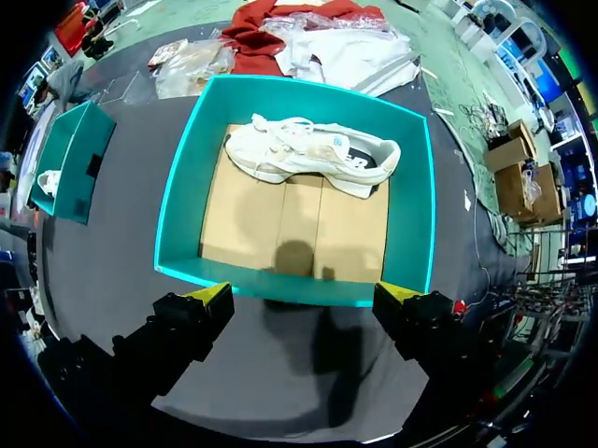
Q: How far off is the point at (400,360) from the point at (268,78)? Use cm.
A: Roughly 63.9 cm
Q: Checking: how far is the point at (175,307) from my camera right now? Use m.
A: Roughly 0.067 m
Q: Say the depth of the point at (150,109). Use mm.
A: Roughly 359 mm
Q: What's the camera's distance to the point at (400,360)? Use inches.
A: Roughly 13.4 in
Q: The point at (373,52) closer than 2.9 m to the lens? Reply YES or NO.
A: YES
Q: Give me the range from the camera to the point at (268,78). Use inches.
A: Roughly 9.6 in
